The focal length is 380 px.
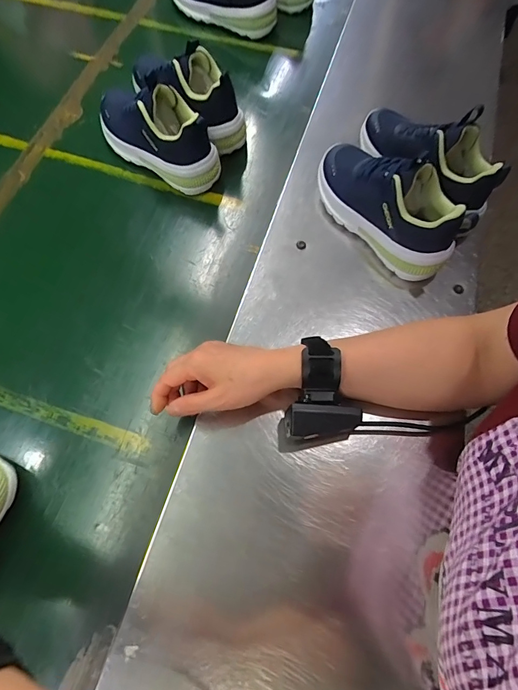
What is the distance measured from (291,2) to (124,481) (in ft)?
2.750

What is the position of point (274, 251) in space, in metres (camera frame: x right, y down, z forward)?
(0.020, -0.117, 0.477)

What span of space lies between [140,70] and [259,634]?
72.0 centimetres

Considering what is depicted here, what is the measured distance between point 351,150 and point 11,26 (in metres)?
1.007

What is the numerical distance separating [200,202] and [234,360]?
11.76 inches

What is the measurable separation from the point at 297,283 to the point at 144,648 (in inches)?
15.03

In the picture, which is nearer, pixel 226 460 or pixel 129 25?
pixel 226 460

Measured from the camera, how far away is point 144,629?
322 mm

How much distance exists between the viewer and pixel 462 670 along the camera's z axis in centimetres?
23.4

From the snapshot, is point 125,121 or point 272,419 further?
point 125,121

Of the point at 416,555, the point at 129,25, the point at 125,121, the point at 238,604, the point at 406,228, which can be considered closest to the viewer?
the point at 238,604

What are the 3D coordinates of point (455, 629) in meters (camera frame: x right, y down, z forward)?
(0.128, 0.185, 0.248)

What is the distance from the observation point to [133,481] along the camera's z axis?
15.72 inches

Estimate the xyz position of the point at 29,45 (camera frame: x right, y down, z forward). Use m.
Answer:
(-0.588, -0.768, 0.978)

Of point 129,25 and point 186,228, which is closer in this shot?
point 186,228

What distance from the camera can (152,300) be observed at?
0.482 m

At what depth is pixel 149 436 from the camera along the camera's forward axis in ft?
1.371

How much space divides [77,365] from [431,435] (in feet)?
1.320

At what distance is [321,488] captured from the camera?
0.368 m

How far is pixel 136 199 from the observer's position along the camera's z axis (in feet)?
1.806

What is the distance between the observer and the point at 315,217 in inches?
19.67

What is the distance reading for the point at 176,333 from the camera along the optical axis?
46.2cm

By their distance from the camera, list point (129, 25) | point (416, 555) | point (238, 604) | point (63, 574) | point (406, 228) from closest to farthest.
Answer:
point (238, 604) < point (416, 555) < point (406, 228) < point (63, 574) < point (129, 25)
